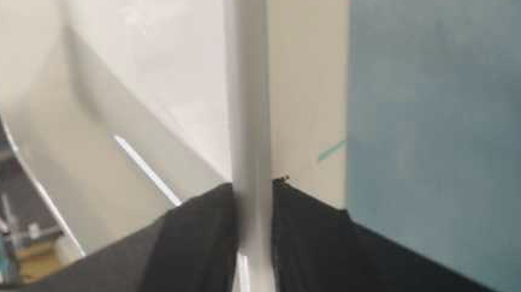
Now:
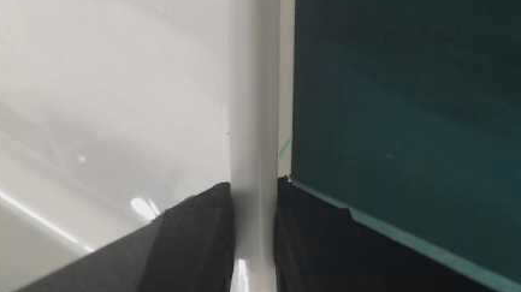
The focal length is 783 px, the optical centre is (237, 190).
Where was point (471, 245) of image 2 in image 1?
out of view
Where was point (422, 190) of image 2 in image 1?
out of view
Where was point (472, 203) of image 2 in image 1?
out of view
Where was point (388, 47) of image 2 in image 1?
out of view
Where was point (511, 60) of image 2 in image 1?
out of view
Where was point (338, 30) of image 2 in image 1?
out of view
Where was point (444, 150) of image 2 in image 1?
out of view
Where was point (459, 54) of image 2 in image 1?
out of view
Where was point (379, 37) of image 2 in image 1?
out of view
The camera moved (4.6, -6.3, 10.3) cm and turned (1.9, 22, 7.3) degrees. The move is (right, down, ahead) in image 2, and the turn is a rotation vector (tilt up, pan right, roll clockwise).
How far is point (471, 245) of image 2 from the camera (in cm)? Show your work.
Same point in image 1: out of view, so can't triangulate
Depth by eye ~ 20.4 cm
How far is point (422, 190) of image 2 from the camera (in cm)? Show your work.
Same point in image 1: out of view, so can't triangulate
Depth by eye ~ 20.7 cm
